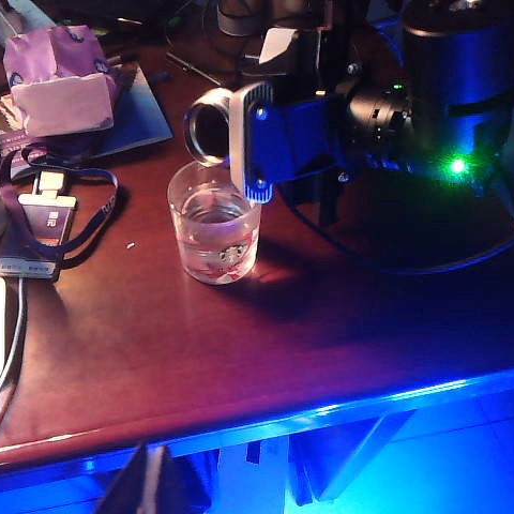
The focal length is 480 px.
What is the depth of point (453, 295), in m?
0.433
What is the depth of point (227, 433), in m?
0.383
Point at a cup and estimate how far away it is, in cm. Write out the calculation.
Position in the image: (216, 222)
Edge pixels: (174, 230), (259, 211)
Span in pixels = sqrt((259 - 174)^2 + (230 - 211)^2) = 87 px
Actual span: about 7.3 cm
Distance = focal length * actual span / span in pixels = 480 * 7.3 / 87 = 40.3 cm
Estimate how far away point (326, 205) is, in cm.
39.1
